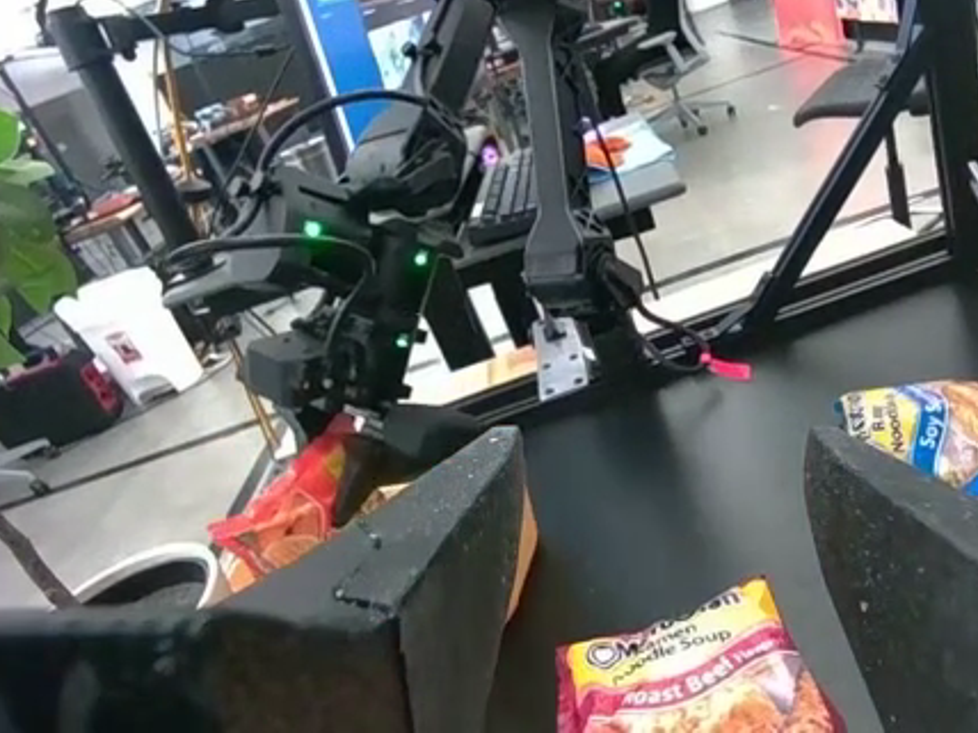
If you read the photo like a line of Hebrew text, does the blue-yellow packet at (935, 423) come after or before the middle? before
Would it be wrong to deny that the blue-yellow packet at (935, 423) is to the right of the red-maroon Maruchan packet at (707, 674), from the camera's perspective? yes
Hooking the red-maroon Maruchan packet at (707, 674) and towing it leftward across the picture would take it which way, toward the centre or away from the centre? toward the centre
